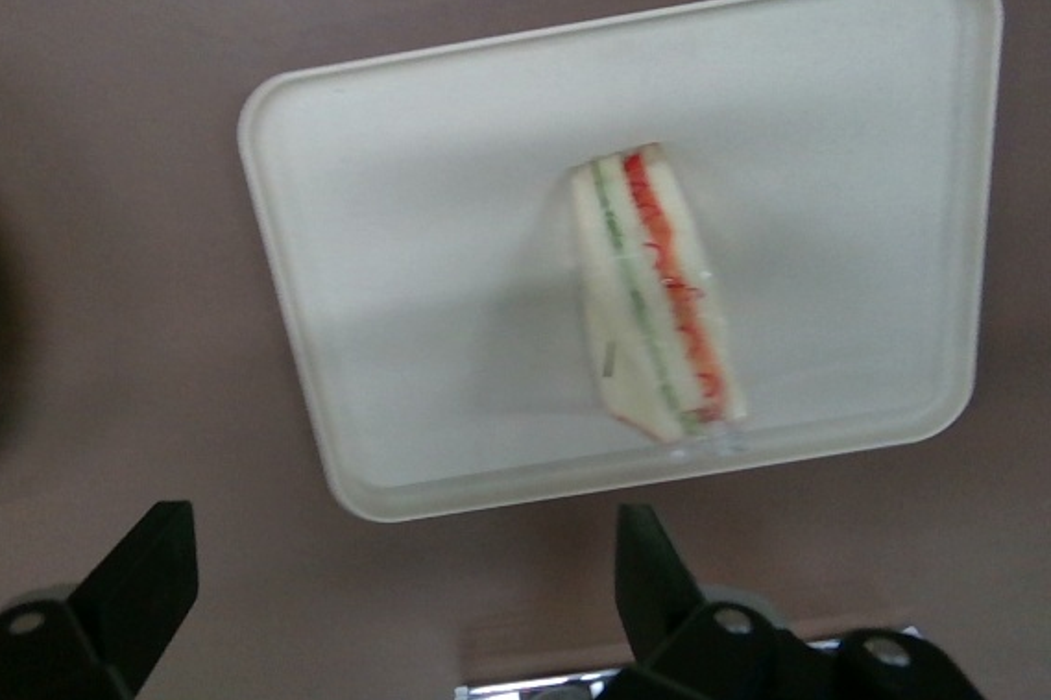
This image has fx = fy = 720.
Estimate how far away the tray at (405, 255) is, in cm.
38.8
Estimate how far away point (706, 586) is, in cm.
46.7
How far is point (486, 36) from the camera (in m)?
0.353
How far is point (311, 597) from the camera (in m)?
0.465
